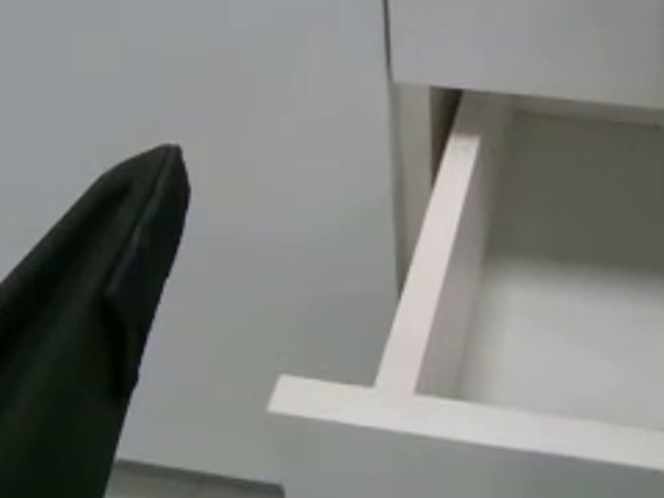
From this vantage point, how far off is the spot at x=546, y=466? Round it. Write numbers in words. thirty-two centimetres
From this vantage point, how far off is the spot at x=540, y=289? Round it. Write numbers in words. sixty centimetres
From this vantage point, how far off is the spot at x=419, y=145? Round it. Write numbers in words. fifty-one centimetres
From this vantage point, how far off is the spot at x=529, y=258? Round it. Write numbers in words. sixty-one centimetres
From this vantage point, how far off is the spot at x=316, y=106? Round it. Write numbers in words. fifty-one centimetres
